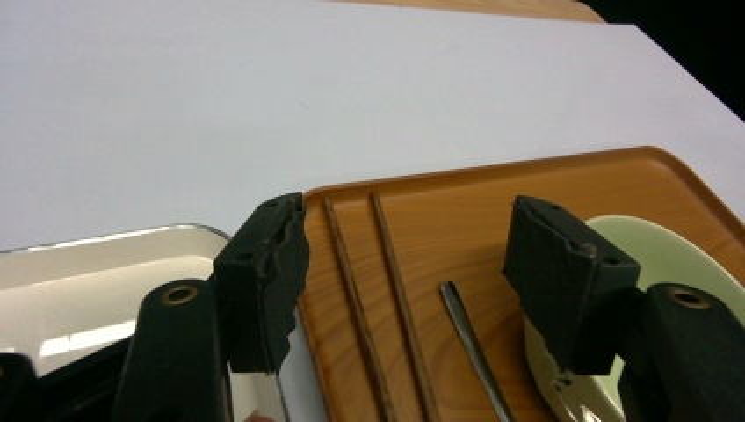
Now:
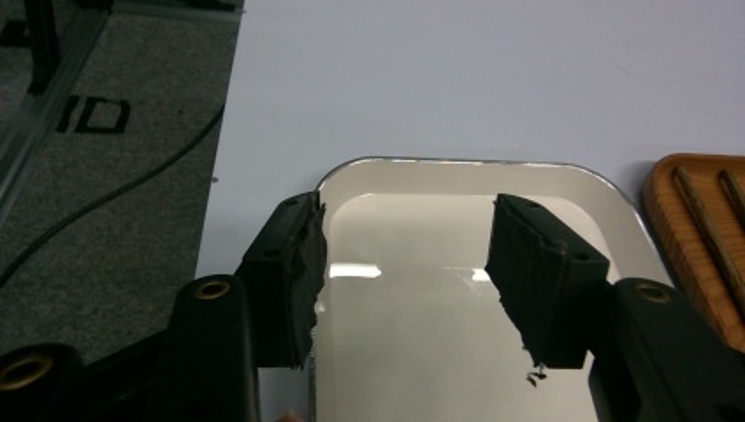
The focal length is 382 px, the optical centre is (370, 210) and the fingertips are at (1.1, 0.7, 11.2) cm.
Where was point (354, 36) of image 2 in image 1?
out of view
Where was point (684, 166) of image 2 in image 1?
[329, 197]
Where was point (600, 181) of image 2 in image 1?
[208, 233]
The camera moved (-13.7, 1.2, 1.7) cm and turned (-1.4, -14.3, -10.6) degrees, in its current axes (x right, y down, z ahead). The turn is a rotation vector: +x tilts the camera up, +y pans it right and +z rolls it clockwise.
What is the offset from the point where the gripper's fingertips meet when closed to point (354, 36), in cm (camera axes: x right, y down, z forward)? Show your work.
In image 1: out of view, so can't triangulate
Estimated depth ~ 23.5 cm
Right of the camera = (x - centre x) * depth / focal length = (354 - 370) * 23.5 / 382 = -1.0 cm
Down from the camera = (y - centre y) * depth / focal length = (36 - 210) * 23.5 / 382 = -10.7 cm
From the fingertips = (right, down, depth) - fingertips = (-1.0, -10.7, 23.5) - (1.1, 0.7, 11.2) = (-2.1, -11.4, 12.3) cm
Is that point where the fingertips would close? no
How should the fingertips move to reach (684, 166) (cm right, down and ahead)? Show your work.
In image 1: (329, 197)
Lens distortion: small
Without the rotation = (329, 197) rotated by (1.4, 14.3, 10.6) degrees = (428, 189)
Disparity in x = 428 - 684 = -256 px
Pixels from centre = 428 - 370 = 58 px
Depth = (focal length * move right - pixels from centre * move ahead) / disparity = (382 * (-13.7) - 58 * 1.7) / (-256) = (-5233.4 - 98.6) / (-256) = -5332 / (-256) = 20.8 cm
Right of the camera ~ 17.3 cm
Down from the camera ~ -2.4 cm
From the fingertips = (right, down, depth) - fingertips = (17.3, -2.4, 20.8) - (1.1, 0.7, 11.2) = (16.2, -3.1, 9.6) cm
Is that point where the fingertips would close? no
